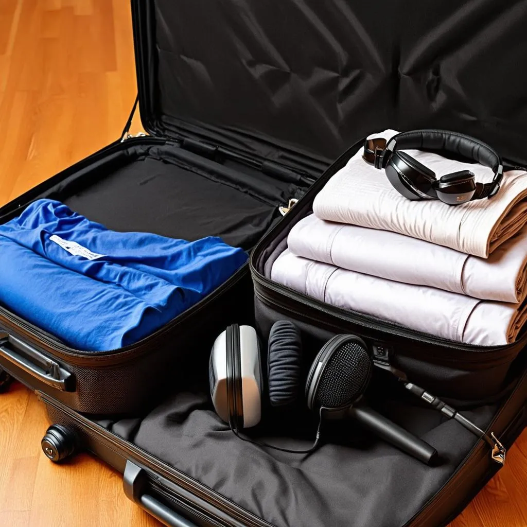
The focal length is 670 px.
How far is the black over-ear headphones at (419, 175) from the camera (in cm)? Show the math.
Opposite edges: (362, 157), (503, 175)
Physical size ≈ 20.8 cm
Size in the image = √((503 - 362)² + (175 - 157)²) = 142 px
Distance = focal length · physical size / size in the image = 670 · 20.8 / 142 = 98.1 cm
